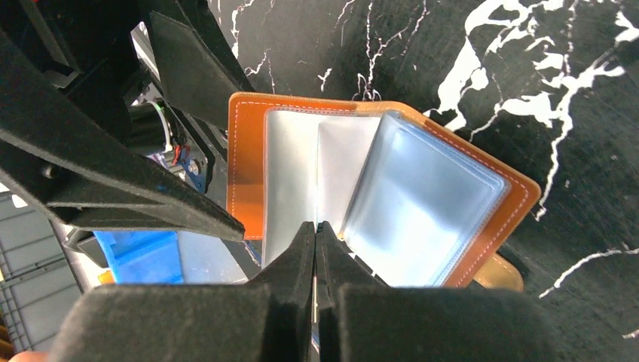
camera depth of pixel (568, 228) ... 131 mm.
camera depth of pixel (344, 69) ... 186 mm.
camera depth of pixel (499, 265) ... 155 mm.
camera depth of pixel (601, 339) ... 136 mm.
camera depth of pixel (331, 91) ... 199 mm.
